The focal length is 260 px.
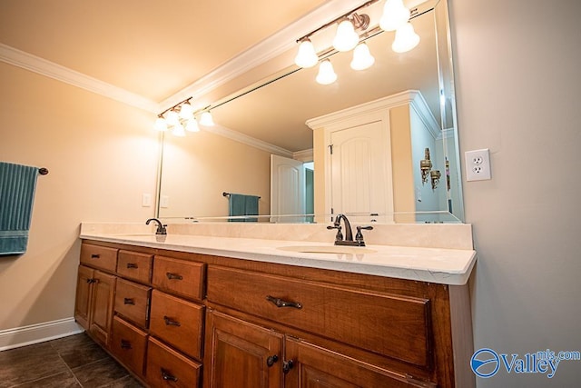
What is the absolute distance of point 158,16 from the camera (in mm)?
1522

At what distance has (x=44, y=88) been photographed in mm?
2004

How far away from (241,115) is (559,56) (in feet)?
5.82

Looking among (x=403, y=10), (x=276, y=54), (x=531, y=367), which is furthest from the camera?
(x=276, y=54)

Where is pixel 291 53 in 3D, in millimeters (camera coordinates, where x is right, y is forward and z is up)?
(9, 1688, 921)

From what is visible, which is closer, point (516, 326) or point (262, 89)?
point (516, 326)

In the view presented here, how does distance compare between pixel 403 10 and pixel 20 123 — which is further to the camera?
pixel 20 123

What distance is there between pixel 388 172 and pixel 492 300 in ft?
2.15

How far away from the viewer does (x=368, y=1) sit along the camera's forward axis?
1339 mm

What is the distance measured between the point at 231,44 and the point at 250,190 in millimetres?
1020

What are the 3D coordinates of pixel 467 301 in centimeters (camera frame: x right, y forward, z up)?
(56, 81, -34)

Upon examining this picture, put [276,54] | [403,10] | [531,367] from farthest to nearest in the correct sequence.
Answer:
[276,54]
[403,10]
[531,367]

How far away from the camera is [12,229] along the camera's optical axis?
1.79 m

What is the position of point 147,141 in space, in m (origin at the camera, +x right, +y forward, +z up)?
(-1.42, 2.56, 0.52)

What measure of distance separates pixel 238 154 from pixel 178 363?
145cm

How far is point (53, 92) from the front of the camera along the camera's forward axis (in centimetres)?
204

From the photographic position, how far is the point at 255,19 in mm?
1546

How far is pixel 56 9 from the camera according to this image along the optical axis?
4.85ft

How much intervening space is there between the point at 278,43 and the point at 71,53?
4.97ft

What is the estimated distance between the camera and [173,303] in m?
1.15

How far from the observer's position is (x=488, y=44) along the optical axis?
1001 millimetres

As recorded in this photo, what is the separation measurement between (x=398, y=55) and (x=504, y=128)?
64cm

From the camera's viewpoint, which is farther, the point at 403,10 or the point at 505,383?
the point at 403,10
